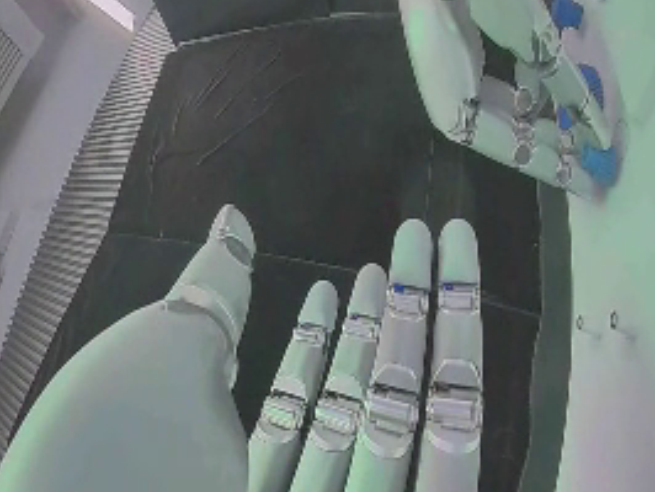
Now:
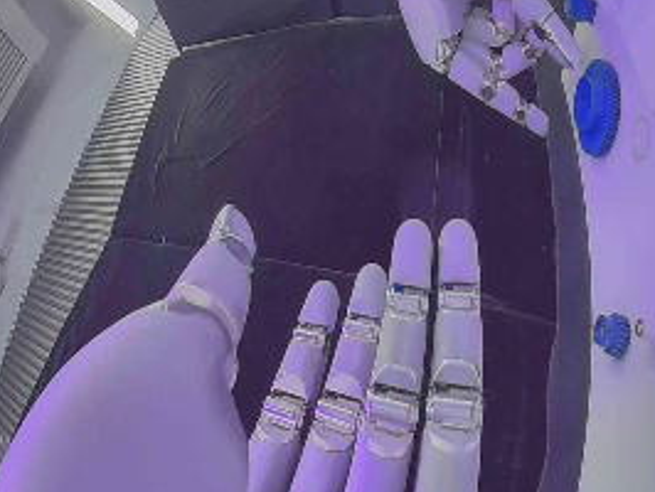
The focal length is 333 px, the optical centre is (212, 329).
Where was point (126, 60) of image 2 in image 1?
[123, 55]
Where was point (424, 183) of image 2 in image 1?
[420, 182]
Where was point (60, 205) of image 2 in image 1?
[57, 200]
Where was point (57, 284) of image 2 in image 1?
[55, 279]
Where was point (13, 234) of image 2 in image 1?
[10, 229]
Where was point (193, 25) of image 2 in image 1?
[189, 21]
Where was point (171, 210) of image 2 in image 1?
[167, 205]
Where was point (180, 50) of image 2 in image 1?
[177, 45]
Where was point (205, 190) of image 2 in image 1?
[202, 185]
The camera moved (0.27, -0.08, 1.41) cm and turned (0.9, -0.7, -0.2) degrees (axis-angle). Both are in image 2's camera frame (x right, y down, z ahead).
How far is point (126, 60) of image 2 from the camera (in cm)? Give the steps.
Match in image 1: (123, 55)
Lens distortion: too large to triangulate
Depth by eye ≈ 155.9 cm
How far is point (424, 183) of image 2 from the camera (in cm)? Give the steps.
Match in image 1: (420, 182)
Lens distortion: too large to triangulate
Depth by eye ≈ 69.9 cm
